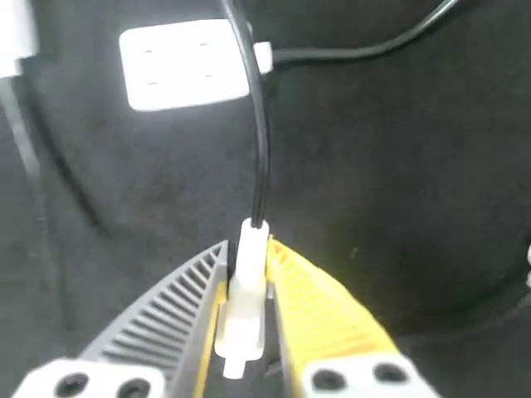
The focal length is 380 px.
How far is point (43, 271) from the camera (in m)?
0.185
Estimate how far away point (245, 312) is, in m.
0.127
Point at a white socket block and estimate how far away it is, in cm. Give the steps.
Position in the image: (185, 63)
Endpoints: (178, 23), (189, 105)
Size in pixels = sqrt((189 - 178)**2 + (105 - 23)**2) = 83 px
Physical size ~ 3.1 cm
Depth = focal length * physical size / size in pixels = 380 * 3.1 / 83 = 14.2 cm
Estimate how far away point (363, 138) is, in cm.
16.9
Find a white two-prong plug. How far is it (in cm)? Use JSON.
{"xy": [243, 290], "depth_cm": 12.6}
